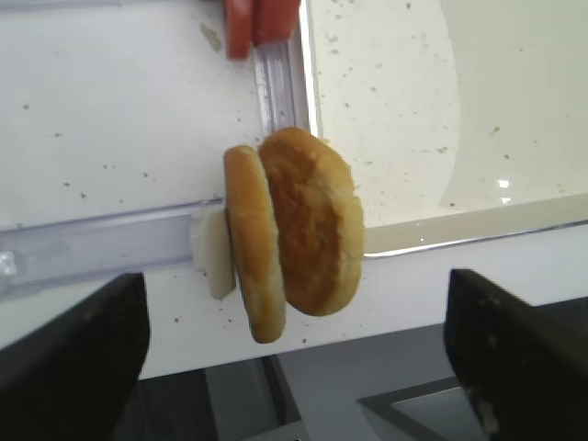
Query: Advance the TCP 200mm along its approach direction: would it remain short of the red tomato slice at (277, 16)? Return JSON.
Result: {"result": false}
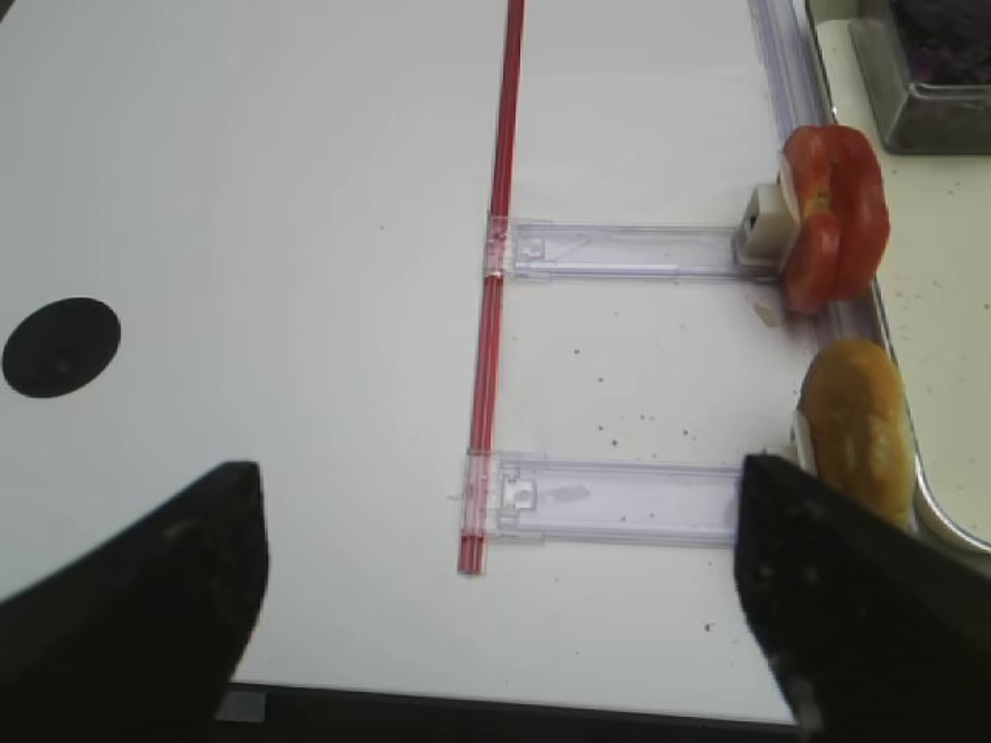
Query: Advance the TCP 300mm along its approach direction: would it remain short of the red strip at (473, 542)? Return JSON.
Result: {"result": false}
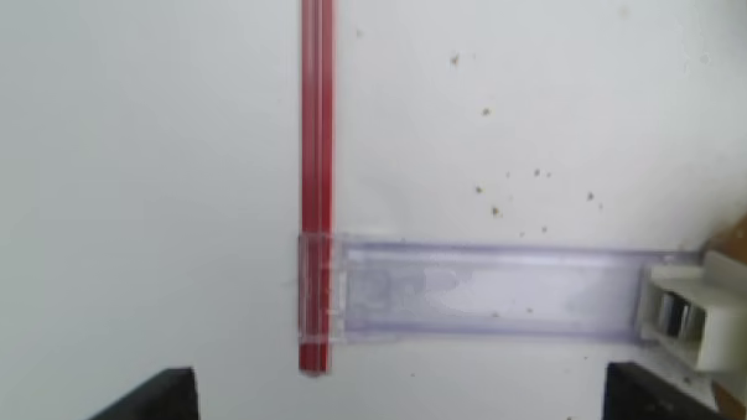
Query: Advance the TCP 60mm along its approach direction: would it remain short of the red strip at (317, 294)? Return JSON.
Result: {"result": true}
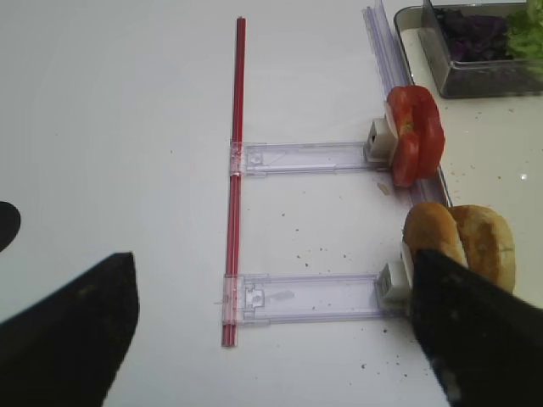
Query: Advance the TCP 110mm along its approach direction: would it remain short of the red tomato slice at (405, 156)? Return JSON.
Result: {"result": true}
